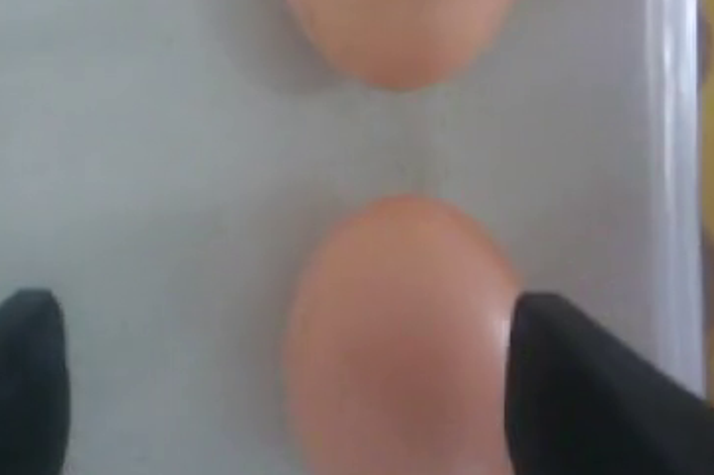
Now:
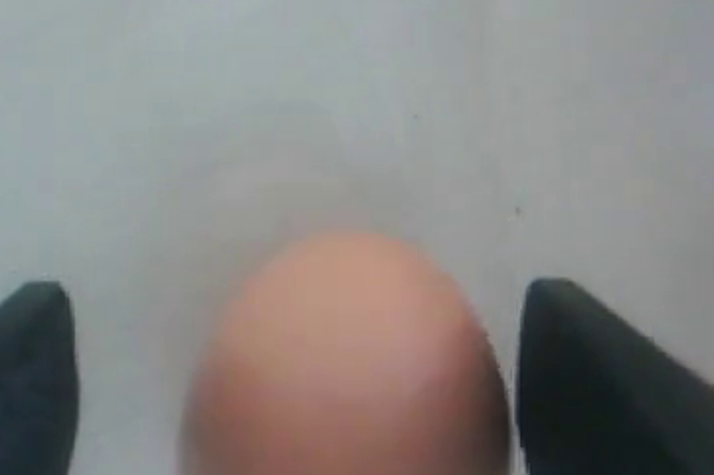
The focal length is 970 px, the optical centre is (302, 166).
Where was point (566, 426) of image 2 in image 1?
on the gripper
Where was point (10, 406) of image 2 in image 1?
on the gripper
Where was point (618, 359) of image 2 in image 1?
on the gripper
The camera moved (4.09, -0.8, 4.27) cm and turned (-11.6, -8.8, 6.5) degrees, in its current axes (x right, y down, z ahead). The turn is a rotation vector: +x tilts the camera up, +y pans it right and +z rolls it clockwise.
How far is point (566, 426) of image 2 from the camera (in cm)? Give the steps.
In image 1: it moves with the camera, so can't triangulate
Depth ≈ 11.0 cm
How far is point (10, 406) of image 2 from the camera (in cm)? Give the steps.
In image 1: it moves with the camera, so can't triangulate
Depth ≈ 10.7 cm
